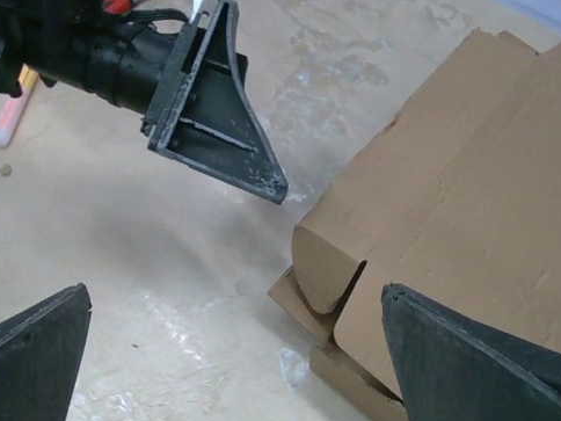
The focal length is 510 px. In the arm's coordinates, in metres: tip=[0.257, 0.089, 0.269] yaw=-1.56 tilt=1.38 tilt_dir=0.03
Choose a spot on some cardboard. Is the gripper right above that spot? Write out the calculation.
Cardboard: at (527, 201)
Going straight down, the gripper lands at: (277, 418)
Offset right in the picture ≈ 0.189 m
Offset up in the picture ≈ 0.131 m
Picture right, in the arm's axes = (cos(yaw), sin(yaw)) = (cos(-1.56), sin(-1.56)) = (0.011, -1.000)
Picture up, in the arm's axes = (-sin(yaw), cos(yaw)) = (1.000, 0.011)
Move = offset right * picture right + offset up * picture up = 0.189 * (0.011, -1.000) + 0.131 * (1.000, 0.011) = (0.133, -0.188) m
New position = tip + move = (0.257, 0.089) + (0.133, -0.188) = (0.390, -0.099) m
Length of the move = sqrt(0.133^2 + (-0.188)^2) = 0.230 m
Lined up (within 0.02 m)? 0.230 >= 0.02, so no
